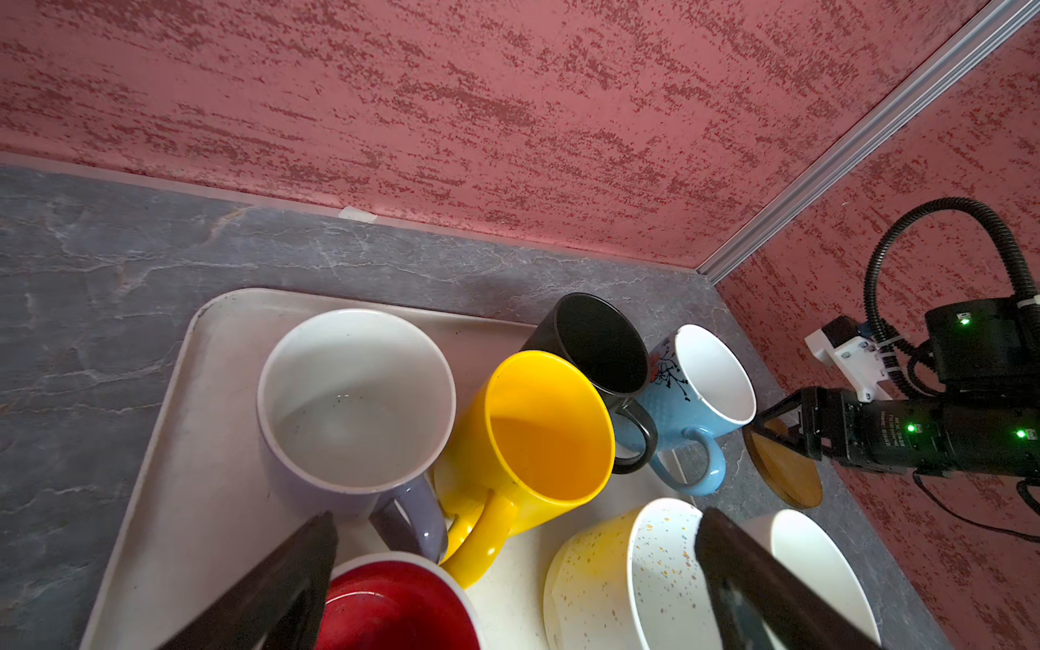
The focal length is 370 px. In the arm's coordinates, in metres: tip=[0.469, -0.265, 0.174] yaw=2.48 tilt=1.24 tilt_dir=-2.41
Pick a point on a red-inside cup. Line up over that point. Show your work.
Red-inside cup: at (395, 603)
Where the gripper would land: (418, 588)
Gap right in the image ≈ 0.003 m
Gap up in the image ≈ 0.000 m
Image right, in the arm's axes = (cos(yaw), sin(yaw)) = (cos(2.48), sin(2.48)) = (-0.789, 0.614)
Image up, in the arm's axes = (-sin(yaw), cos(yaw)) = (-0.614, -0.789)
Move = gap right * image right + gap up * image up = 0.003 * (-0.789, 0.614) + 0.000 * (-0.614, -0.789) = (-0.002, 0.002) m
Target = tip + move = (0.469, -0.265) + (-0.002, 0.002) = (0.467, -0.263) m
Length of the move = sqrt((-0.002)^2 + 0.002^2) = 0.003 m
Already lined up (within 0.02 m)? 0.003 < 0.02, so yes
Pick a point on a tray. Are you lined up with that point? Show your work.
Tray: at (211, 513)
Where the gripper would land: (418, 588)
Gap right in the image ≈ -0.094 m
Gap up in the image ≈ 0.033 m
Image right, in the arm's axes = (cos(yaw), sin(yaw)) = (cos(2.48), sin(2.48)) = (-0.789, 0.614)
Image up, in the arm's axes = (-sin(yaw), cos(yaw)) = (-0.614, -0.789)
Move = gap right * image right + gap up * image up = -0.094 * (-0.789, 0.614) + 0.033 * (-0.614, -0.789) = (0.054, -0.084) m
Target = tip + move = (0.469, -0.265) + (0.054, -0.084) = (0.523, -0.349) m
Length of the move = sqrt(0.054^2 + (-0.084)^2) = 0.100 m
Lined up (within 0.02 m)? 0.100 >= 0.02, so no
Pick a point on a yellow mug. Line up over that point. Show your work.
Yellow mug: at (493, 475)
Where the gripper would land: (418, 588)
Gap right in the image ≈ 0.023 m
Gap up in the image ≈ 0.040 m
Image right, in the arm's axes = (cos(yaw), sin(yaw)) = (cos(2.48), sin(2.48)) = (-0.789, 0.614)
Image up, in the arm's axes = (-sin(yaw), cos(yaw)) = (-0.614, -0.789)
Move = gap right * image right + gap up * image up = 0.023 * (-0.789, 0.614) + 0.040 * (-0.614, -0.789) = (-0.043, -0.017) m
Target = tip + move = (0.469, -0.265) + (-0.043, -0.017) = (0.426, -0.282) m
Length of the move = sqrt((-0.043)^2 + (-0.017)^2) = 0.046 m
Already lined up (within 0.02 m)? 0.046 >= 0.02, so no
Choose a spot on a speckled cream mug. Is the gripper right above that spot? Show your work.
Speckled cream mug: at (626, 587)
Where the gripper would land: (418, 588)
Gap right in the image ≈ 0.089 m
Gap up in the image ≈ 0.001 m
Image right, in the arm's axes = (cos(yaw), sin(yaw)) = (cos(2.48), sin(2.48)) = (-0.789, 0.614)
Image up, in the arm's axes = (-sin(yaw), cos(yaw)) = (-0.614, -0.789)
Move = gap right * image right + gap up * image up = 0.089 * (-0.789, 0.614) + 0.001 * (-0.614, -0.789) = (-0.071, 0.054) m
Target = tip + move = (0.469, -0.265) + (-0.071, 0.054) = (0.398, -0.211) m
Length of the move = sqrt((-0.071)^2 + 0.054^2) = 0.089 m
Lined up (within 0.02 m)? 0.089 >= 0.02, so no
